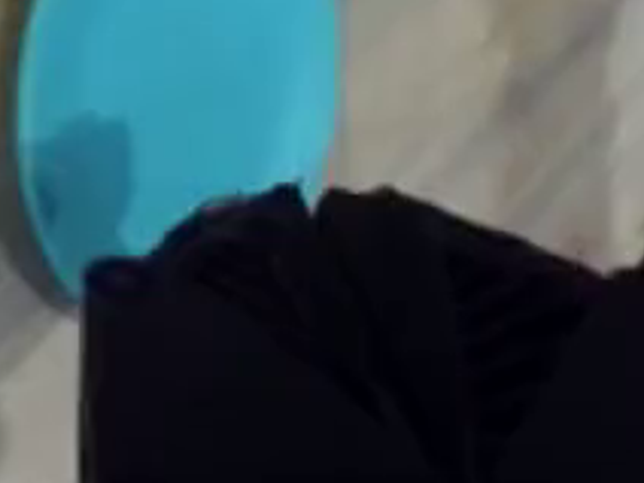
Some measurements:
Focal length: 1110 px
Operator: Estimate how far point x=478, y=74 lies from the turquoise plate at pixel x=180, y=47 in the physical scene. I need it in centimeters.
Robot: 16.5
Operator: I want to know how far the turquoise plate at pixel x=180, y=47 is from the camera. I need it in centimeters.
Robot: 25.3
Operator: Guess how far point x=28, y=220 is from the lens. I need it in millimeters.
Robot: 229
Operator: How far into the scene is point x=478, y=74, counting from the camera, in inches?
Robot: 15.6
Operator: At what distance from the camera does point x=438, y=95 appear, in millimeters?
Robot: 373
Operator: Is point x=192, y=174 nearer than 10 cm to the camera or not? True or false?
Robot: False.
